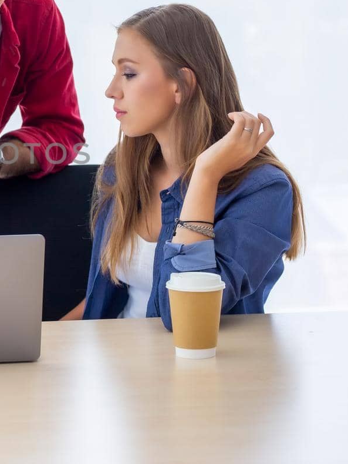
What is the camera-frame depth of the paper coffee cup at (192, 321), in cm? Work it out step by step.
Opposite edges: (195, 271), (195, 359)
True size across the view ≈ 14.3 cm
Apparent size = 359 − 271 = 88 px
Focal length ≈ 2490 px
Depth = focal length × true size ÷ apparent size = 2490 × 14.3 ÷ 88 = 404.6 cm
